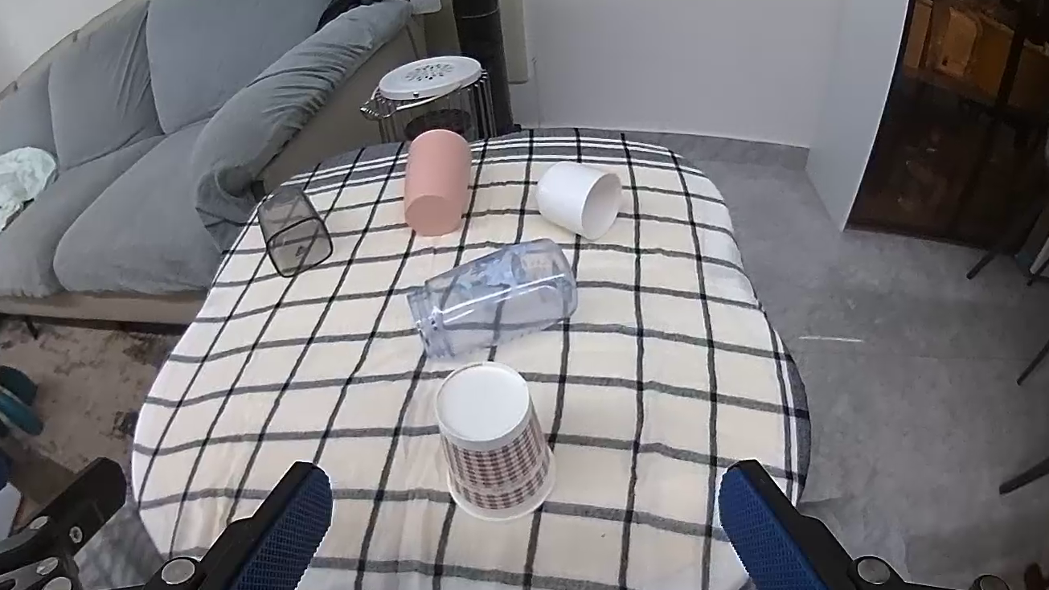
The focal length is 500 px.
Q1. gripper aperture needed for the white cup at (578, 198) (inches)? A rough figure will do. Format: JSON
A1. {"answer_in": 3}

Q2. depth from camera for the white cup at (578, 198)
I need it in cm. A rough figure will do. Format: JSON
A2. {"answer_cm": 45}

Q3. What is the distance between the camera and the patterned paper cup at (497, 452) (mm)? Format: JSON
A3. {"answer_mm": 260}

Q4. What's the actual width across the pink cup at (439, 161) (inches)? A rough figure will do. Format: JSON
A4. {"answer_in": 3}

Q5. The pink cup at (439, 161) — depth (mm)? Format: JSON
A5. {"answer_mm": 500}

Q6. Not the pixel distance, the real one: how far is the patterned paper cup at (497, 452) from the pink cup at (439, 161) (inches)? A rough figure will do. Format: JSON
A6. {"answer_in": 14}

